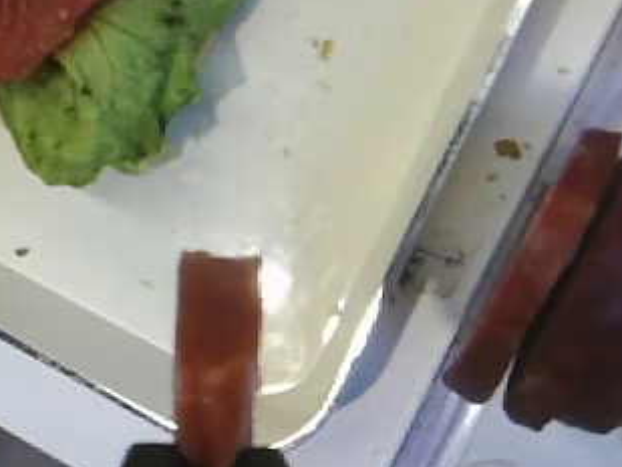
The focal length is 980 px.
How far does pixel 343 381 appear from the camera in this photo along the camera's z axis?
0.811 ft

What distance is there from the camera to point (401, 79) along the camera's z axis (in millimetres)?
256

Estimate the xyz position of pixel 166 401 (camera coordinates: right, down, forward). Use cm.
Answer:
(-3.9, 4.5, 26.2)

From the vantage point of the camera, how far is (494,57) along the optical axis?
0.230 m

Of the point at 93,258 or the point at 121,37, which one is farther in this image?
the point at 93,258

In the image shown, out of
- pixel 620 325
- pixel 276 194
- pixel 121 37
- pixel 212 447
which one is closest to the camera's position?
pixel 212 447

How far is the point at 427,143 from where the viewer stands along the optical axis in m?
0.255

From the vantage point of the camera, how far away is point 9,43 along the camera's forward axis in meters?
0.246

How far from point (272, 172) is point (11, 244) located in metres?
0.085

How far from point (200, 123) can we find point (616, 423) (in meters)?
0.131

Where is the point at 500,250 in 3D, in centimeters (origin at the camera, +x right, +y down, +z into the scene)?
(4.8, 0.4, 25.8)

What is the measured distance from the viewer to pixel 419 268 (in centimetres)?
26.4

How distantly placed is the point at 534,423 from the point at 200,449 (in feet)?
0.411

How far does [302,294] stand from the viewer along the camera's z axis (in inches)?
10.57

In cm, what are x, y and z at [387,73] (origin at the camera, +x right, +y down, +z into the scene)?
(1.9, -4.1, 25.7)

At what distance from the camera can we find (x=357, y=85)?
25.9 cm

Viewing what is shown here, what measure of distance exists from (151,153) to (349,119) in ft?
0.173

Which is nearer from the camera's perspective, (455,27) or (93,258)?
(455,27)

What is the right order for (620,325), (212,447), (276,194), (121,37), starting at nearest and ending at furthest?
(212,447)
(620,325)
(121,37)
(276,194)

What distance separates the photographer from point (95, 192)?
0.917 ft

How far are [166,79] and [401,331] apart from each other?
9.1 cm

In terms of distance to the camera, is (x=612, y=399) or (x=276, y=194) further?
(x=276, y=194)

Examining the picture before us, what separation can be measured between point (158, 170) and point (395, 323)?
78mm
